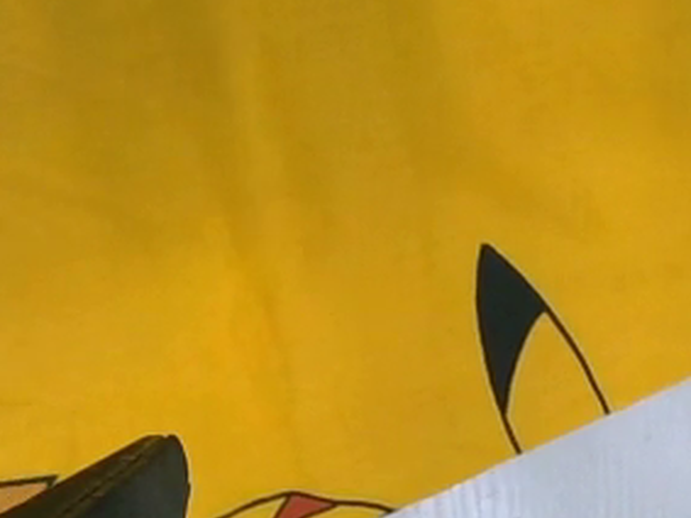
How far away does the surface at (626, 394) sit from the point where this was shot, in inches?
11.7 in

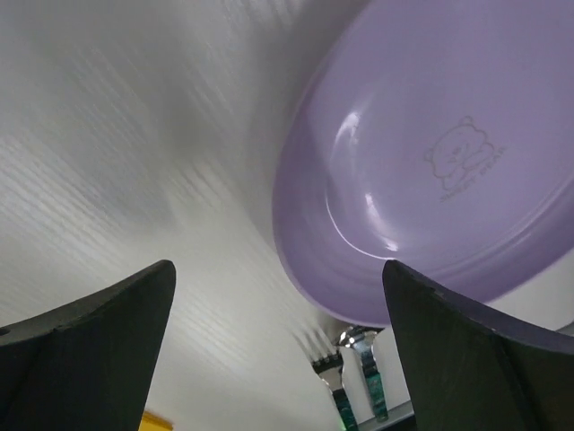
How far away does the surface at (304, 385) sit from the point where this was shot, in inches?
10.9 in

